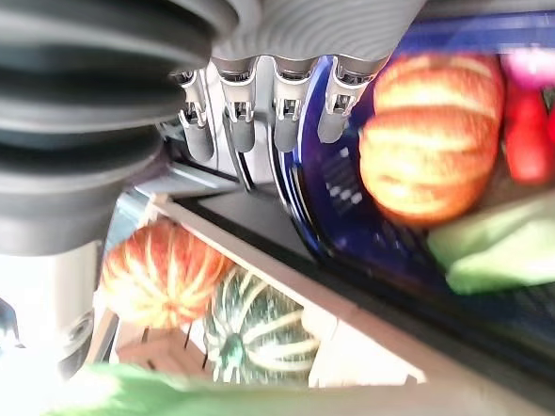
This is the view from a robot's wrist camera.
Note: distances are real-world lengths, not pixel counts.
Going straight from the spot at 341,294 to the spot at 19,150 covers 371 millimetres.
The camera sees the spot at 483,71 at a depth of 298 millimetres.
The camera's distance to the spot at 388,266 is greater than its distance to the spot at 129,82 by 366 millimetres.
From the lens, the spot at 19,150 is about 45 millimetres away.
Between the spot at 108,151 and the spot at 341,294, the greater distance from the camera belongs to the spot at 341,294.
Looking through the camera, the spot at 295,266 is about 425 millimetres away.
